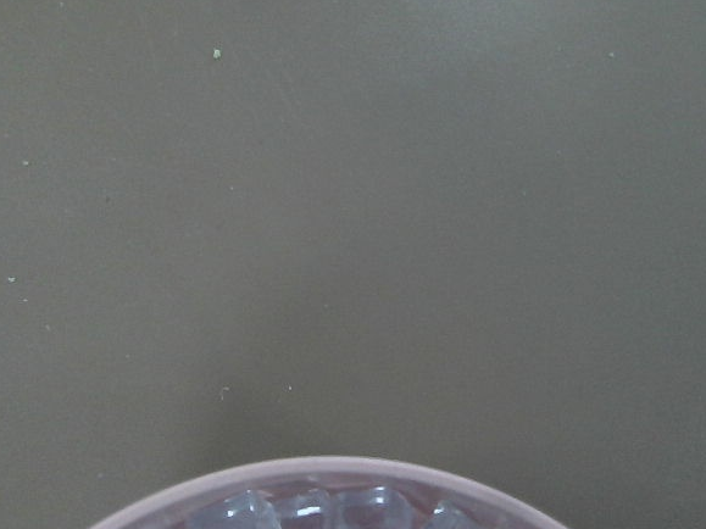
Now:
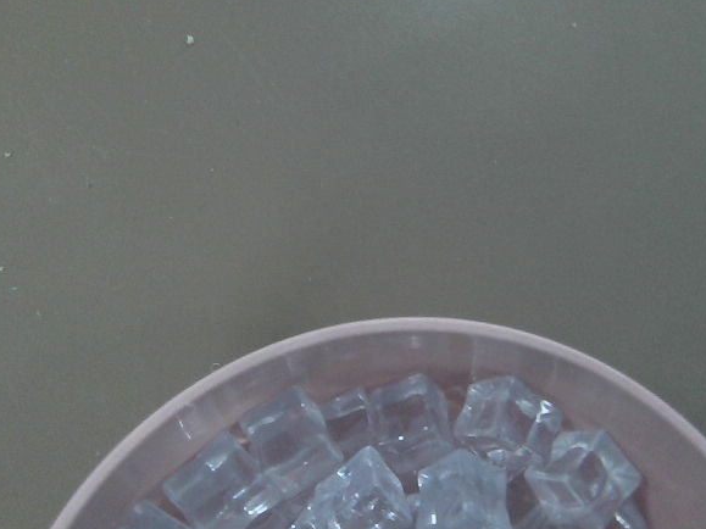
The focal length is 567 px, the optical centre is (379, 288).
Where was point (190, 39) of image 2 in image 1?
[217, 53]
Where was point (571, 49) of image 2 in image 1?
[607, 79]
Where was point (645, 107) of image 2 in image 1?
[682, 143]
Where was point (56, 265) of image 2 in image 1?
[69, 278]
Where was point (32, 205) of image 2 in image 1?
[48, 215]
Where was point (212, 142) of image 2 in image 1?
[234, 159]
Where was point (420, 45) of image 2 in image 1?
[451, 69]
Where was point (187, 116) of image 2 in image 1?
[209, 131]
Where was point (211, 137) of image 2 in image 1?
[233, 154]
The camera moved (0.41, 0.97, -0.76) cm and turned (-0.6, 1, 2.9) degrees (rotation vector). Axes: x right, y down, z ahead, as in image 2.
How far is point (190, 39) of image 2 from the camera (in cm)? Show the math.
Same point in image 1: (217, 53)
Lens distortion: small
With the camera's turn undone = (217, 53) rotated by (0.6, -1, -2.9) degrees = (194, 54)
Disparity in y = 54 - 39 = 15 px
Pixels from centre = 54 - 288 = -234 px
Depth = (focal length * move down - pixels from centre * move ahead) / disparity = (567 * 0.97 - (-234) * (-0.76)) / 15 = (549.99 - 177.84) / 15 = 372.15 / 15 = 24.8 cm
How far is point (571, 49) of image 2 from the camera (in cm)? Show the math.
Same point in image 1: (607, 79)
Lens distortion: small
With the camera's turn undone = (607, 79) rotated by (0.6, -1, -2.9) degrees = (586, 63)
Disparity in x = 586 - 571 = 15 px
Pixels from centre = 586 - 379 = 207 px
Depth = (focal length * move right - pixels from centre * move ahead) / disparity = (567 * 0.41 - 207 * (-0.76)) / 15 = (232.47 - (-157.32)) / 15 = 389.79 / 15 = 26.0 cm
